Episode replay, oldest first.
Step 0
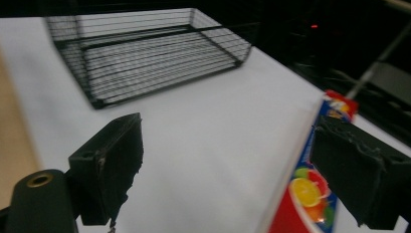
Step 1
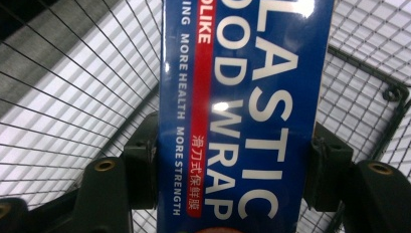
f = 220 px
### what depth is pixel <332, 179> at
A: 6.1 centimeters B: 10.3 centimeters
A

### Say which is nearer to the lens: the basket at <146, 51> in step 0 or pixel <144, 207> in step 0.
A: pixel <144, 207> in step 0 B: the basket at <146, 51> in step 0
A

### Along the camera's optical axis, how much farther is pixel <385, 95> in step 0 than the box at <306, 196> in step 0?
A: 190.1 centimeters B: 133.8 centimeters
B

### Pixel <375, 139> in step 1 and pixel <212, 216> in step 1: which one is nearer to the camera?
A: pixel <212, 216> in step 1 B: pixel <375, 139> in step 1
A

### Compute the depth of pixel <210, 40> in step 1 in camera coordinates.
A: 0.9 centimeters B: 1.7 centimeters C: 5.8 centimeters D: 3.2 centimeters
C

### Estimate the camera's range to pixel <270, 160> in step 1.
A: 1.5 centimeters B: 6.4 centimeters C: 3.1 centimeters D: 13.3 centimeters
B

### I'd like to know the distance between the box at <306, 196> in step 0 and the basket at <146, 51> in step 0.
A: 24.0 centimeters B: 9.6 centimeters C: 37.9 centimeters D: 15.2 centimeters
C

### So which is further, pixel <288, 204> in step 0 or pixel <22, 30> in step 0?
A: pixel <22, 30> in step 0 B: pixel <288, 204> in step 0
A

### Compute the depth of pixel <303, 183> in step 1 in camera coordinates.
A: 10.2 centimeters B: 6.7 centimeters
B

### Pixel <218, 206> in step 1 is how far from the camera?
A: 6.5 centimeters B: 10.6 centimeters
A

